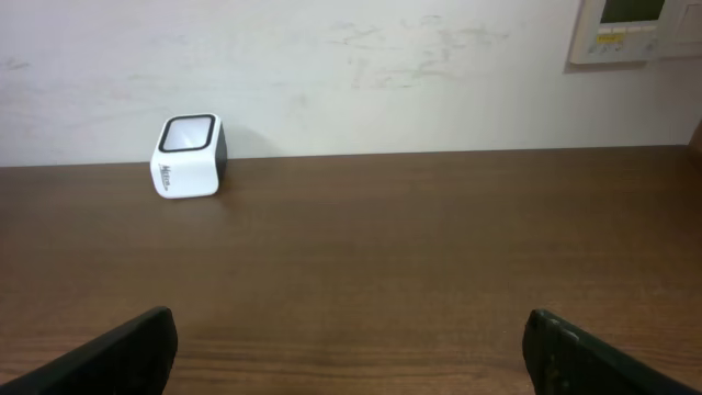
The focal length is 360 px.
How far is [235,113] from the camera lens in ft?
1.990

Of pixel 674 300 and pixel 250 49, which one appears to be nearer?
pixel 674 300

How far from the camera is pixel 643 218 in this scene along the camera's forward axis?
0.428 metres

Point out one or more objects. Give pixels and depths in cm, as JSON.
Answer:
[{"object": "wall control panel", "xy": [635, 26], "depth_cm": 51.8}]

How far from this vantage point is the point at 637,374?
0.061 meters

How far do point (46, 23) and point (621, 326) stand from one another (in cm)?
82.4

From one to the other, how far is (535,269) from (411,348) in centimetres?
16.5

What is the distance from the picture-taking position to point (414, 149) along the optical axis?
63.2 cm

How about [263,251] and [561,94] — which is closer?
[263,251]

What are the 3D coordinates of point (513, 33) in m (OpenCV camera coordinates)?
(0.251, -0.245, 0.533)

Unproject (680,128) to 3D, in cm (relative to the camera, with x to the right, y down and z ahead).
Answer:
(56.7, -11.4, 60.1)

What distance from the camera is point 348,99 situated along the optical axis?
1.936 ft

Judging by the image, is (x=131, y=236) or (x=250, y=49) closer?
(x=131, y=236)

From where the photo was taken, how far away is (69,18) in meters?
0.536

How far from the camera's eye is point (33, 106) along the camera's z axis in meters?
0.607

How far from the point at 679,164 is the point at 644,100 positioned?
11.5cm

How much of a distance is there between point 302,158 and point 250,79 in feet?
0.508

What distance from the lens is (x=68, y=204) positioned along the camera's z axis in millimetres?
521
